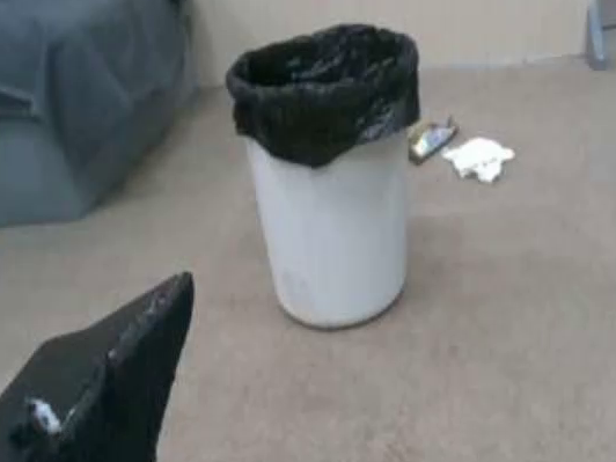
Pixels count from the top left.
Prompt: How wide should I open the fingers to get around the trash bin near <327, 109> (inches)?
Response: 7.9 in

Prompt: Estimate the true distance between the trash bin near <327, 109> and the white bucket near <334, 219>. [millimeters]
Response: 111 mm

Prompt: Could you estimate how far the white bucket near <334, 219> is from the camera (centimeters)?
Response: 71.6 cm

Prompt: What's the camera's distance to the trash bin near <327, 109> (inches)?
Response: 25.4 in

